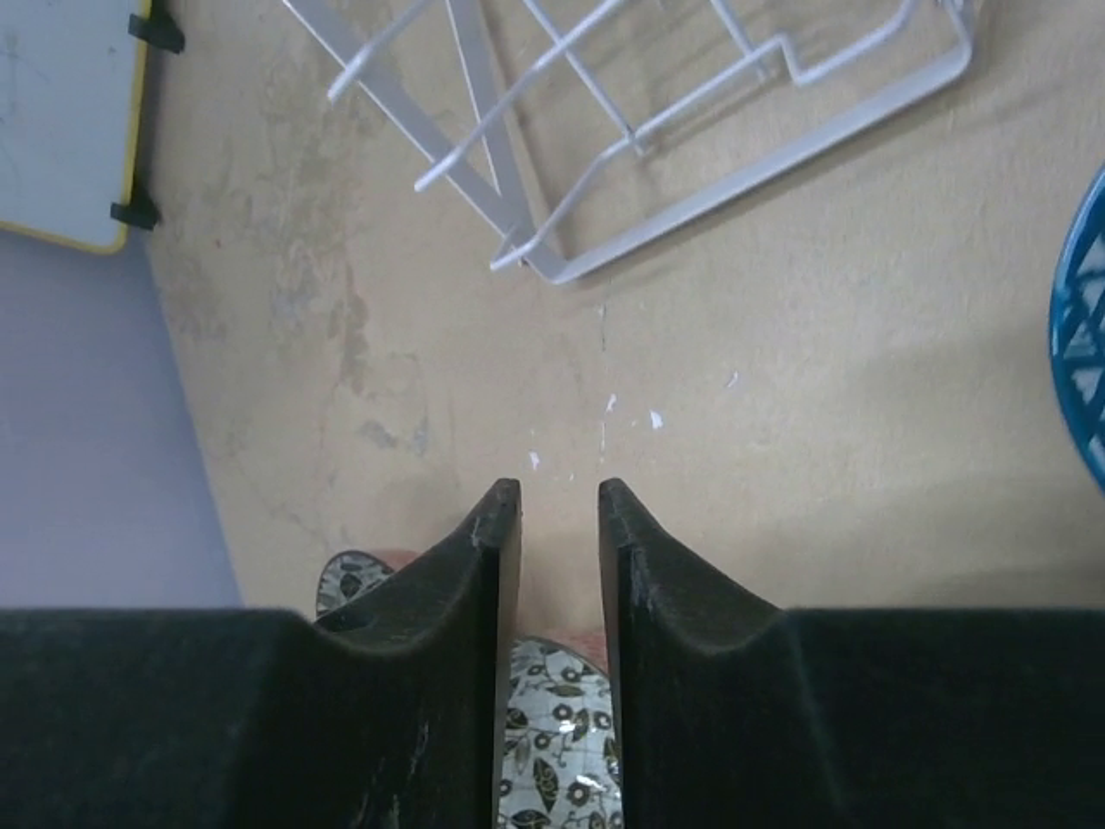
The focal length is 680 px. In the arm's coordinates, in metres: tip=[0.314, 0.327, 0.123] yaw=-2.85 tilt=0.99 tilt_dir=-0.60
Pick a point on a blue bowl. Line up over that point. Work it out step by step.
Blue bowl: at (1076, 323)
Going straight down, the gripper lands at: (785, 427)
Gap right in the picture: about 0.082 m
Gap up in the picture: about 0.038 m
Picture right, in the arm's axes = (cos(yaw), sin(yaw)) = (cos(-2.85), sin(-2.85)) = (-0.958, -0.287)
Picture up, in the arm's axes = (-sin(yaw), cos(yaw)) = (0.287, -0.958)
Move = gap right * picture right + gap up * picture up = 0.082 * (-0.958, -0.287) + 0.038 * (0.287, -0.958) = (-0.068, -0.060) m
New position = tip + move = (0.314, 0.327) + (-0.068, -0.060) = (0.246, 0.267) m
Length of the move = sqrt((-0.068)^2 + (-0.060)^2) = 0.091 m
Lined up before the move (within 0.02 m)? 0.091 >= 0.02, so no
